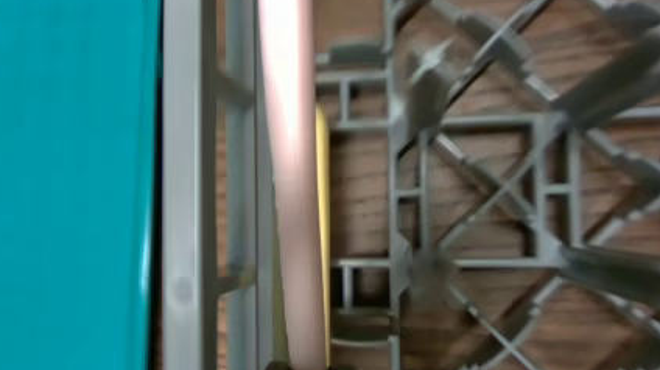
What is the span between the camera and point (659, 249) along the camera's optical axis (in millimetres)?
178

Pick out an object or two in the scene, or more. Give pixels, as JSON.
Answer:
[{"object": "yellow spoon", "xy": [324, 209]}]

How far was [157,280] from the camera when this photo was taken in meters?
0.22

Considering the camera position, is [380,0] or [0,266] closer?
[380,0]

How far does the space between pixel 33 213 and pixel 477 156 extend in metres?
0.20

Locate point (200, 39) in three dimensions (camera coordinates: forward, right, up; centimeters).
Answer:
(11.4, -2.9, 3.3)

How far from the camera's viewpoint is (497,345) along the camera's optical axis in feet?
0.61

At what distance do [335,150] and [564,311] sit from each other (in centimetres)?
10.3

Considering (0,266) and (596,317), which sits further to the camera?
(0,266)

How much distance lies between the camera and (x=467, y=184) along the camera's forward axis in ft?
0.62

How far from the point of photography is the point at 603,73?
18.4cm

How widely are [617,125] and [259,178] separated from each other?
0.425 feet

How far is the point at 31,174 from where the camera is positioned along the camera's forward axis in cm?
22.9

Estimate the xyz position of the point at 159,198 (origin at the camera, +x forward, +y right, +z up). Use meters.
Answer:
(0.218, -0.075, -0.006)

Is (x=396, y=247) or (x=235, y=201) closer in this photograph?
(x=235, y=201)

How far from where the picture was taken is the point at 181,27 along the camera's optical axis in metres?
0.11

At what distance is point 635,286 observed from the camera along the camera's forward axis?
17.8 centimetres
